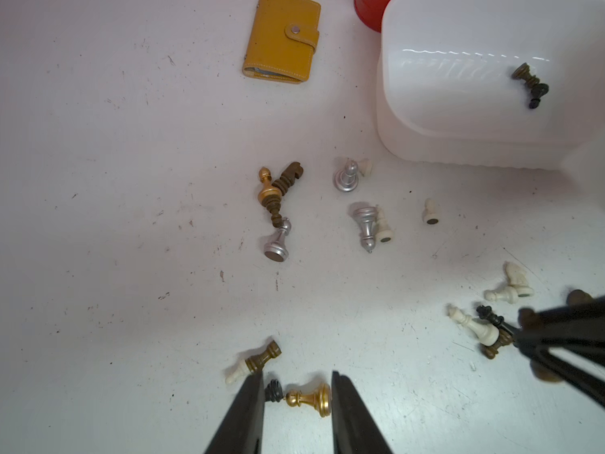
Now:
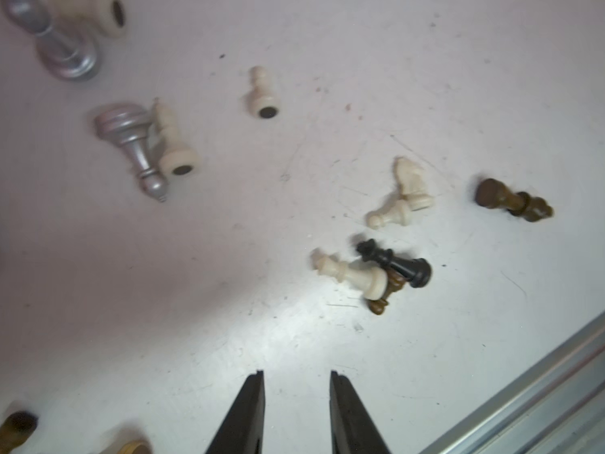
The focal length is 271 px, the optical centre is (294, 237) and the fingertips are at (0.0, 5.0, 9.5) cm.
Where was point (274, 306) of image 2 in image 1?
[418, 330]
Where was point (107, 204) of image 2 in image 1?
[343, 248]
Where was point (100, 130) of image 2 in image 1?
[355, 214]
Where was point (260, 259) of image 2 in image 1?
[413, 299]
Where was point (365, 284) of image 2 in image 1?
[482, 333]
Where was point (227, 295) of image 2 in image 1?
[391, 314]
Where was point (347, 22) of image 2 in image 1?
[480, 185]
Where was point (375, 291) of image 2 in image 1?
[489, 339]
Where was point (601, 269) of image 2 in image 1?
out of view
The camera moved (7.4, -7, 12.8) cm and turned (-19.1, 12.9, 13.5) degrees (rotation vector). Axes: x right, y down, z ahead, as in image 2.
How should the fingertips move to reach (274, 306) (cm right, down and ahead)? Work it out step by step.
Match in image 1: (418, 330)
Lens distortion: small
Corrected for the turn = (418, 330) rotated by (19.1, -12.9, -13.5) degrees = (353, 213)
Parallax in y = 213 - 306 = -93 px
Pixels from centre = 213 - 237 = -24 px
Depth = (focal length × move down - pixels from centre × move ahead) / parallax = (271 × (-7) - (-24) × 12.8) / (-93) = (-1897 - (-307.2)) / (-93) = -1589.8 / (-93) = 17.1 cm
Right of the camera ≈ -1.2 cm
Down from the camera ≈ 4.1 cm
From the fingertips = (right, down, depth) - fingertips = (-1.2, 4.1, 17.1) - (0.0, 5.0, 9.5) = (-1.2, -0.9, 7.6) cm
Between the fingers? no
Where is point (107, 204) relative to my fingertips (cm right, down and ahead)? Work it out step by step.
Match in image 1: (343, 248)
Lens distortion: small
Corrected for the turn = (343, 248) rotated by (19.1, -12.9, -13.5) degrees = (273, 151)
Parallax in x = 273 - 107 = 166 px
Pixels from centre = 273 - 294 = -21 px
Depth = (focal length × move right - pixels from centre × move ahead) / parallax = (271 × 7.4 - (-21) × 12.8) / 166 = (2005.4 - (-268.8)) / 166 = 2274.2 / 166 = 13.7 cm
Right of the camera = (x - centre x) × depth / focal length = (107 - 294) × 13.7 / 271 = -9.5 cm
Down from the camera = (y - centre y) × depth / focal length = (204 - 237) × 13.7 / 271 = -1.7 cm
From the fingertips = (right, down, depth) - fingertips = (-9.5, -1.7, 13.7) - (0.0, 5.0, 9.5) = (-9.5, -6.7, 4.2) cm
Between the fingers? no
